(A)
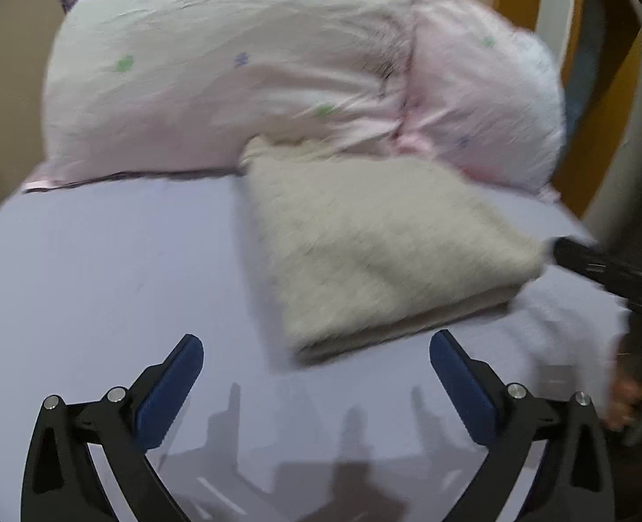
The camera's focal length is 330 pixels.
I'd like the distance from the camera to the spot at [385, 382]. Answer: 6.5 in.
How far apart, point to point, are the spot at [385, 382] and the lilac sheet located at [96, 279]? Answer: 8.4 in.
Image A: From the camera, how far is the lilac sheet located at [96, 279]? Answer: 7.0 in.
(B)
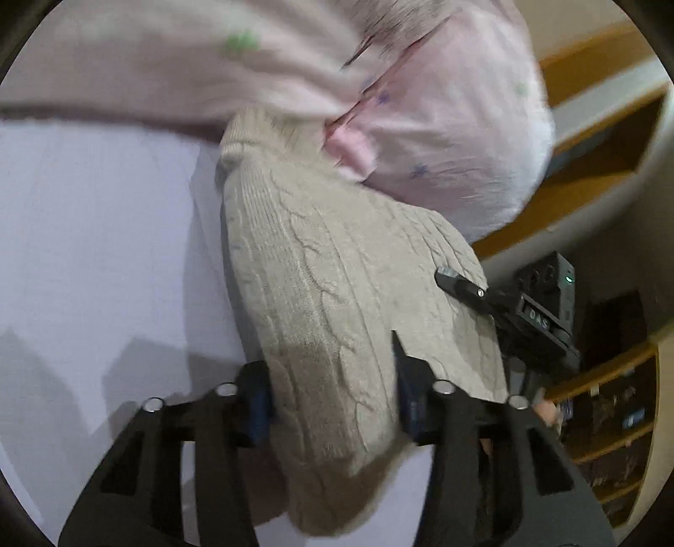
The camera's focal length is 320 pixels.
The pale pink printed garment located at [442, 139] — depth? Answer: 10.5 in.
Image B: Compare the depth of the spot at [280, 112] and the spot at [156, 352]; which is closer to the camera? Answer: The spot at [156, 352].
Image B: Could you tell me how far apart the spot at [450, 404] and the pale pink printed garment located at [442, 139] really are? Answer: 11.3 in.
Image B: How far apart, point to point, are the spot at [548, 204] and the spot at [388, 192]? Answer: 47.3 in.
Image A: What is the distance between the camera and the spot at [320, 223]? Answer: 6.6 in.
